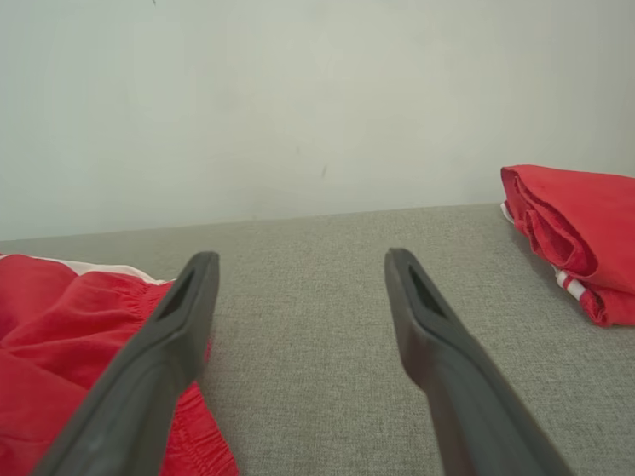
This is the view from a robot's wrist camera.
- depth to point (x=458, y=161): 53.9 cm
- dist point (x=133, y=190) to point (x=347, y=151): 32.8 cm
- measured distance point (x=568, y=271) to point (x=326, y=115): 36.3 cm
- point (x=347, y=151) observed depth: 55.3 cm
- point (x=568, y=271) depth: 25.2 cm
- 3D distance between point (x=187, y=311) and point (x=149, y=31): 54.0 cm
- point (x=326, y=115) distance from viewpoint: 53.4 cm
